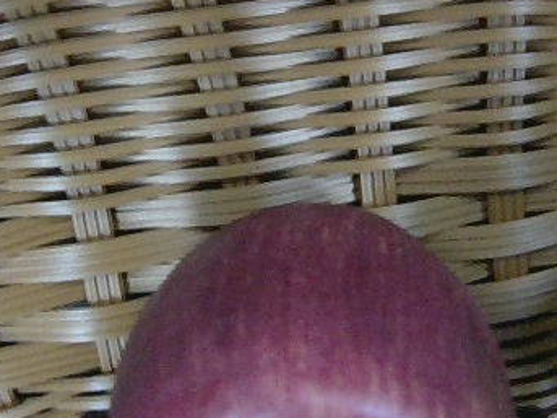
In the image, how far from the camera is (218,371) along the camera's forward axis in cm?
12.2

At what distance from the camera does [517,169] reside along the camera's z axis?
0.589 ft

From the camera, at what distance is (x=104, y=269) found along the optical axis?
173 mm

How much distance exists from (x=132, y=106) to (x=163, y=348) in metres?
0.056

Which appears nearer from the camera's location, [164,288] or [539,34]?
[164,288]

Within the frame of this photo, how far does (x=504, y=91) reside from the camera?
0.172 metres

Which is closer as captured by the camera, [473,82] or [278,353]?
[278,353]

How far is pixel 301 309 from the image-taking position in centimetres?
12.6

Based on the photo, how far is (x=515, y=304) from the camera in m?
0.193

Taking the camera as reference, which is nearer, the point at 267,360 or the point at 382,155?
the point at 267,360

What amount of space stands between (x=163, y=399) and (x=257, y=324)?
0.066 feet

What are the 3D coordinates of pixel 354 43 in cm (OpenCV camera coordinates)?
(1.7, -3.6, 16.3)

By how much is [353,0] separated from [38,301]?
0.098 metres

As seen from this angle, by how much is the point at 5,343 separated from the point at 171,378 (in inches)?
2.74

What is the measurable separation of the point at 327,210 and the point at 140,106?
4.7 cm

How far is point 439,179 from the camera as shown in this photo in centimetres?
17.8

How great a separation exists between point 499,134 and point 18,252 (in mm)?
113

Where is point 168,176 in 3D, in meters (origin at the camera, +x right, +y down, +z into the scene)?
(-0.025, -0.007, 0.168)

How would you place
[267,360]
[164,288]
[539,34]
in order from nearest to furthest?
[267,360] < [164,288] < [539,34]

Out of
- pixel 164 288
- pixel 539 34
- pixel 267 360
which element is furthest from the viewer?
pixel 539 34

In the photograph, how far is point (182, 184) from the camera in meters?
0.170

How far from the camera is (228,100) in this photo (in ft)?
0.537

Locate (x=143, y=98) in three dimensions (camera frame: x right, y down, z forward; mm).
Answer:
(-29, -24, 162)
